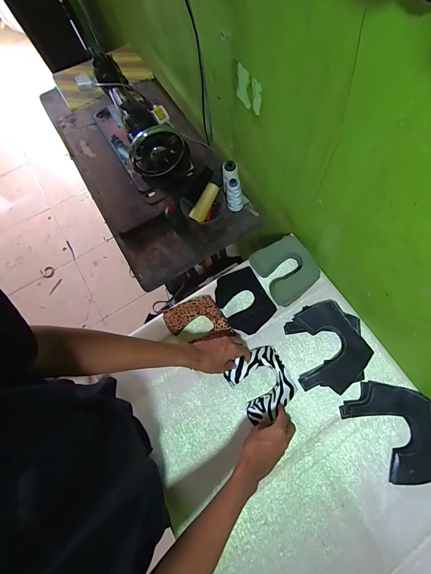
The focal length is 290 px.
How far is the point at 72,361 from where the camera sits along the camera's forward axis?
452 millimetres

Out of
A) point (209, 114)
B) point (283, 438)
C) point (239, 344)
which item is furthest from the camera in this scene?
point (209, 114)

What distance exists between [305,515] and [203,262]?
108.3 centimetres

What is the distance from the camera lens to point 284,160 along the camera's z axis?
1.968 feet

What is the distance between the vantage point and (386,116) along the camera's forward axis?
31.7 centimetres

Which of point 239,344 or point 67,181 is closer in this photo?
point 239,344

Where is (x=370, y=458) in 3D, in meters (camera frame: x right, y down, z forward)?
(0.337, 0.365, 0.616)

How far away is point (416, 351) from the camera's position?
1.785 ft

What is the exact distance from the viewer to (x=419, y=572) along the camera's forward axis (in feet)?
1.84

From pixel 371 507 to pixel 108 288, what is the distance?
1.43 m

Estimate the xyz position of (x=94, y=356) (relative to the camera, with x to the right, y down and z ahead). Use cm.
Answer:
(-18.3, 10.4, 46.8)

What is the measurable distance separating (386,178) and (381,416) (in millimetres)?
528

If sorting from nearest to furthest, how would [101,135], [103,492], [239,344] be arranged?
1. [103,492]
2. [239,344]
3. [101,135]

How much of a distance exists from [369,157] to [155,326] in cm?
58.4

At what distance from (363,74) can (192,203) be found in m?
0.52

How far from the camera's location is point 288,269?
74.6 cm

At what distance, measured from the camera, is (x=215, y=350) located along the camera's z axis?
0.60m

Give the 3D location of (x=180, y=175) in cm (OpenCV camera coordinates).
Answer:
(-10.3, -34.7, 86.4)

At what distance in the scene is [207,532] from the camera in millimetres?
443

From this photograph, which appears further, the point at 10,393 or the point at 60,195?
the point at 60,195

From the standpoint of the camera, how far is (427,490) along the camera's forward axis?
22.90 inches

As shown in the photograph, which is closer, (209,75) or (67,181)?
(209,75)

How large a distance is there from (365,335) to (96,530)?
2.061 feet
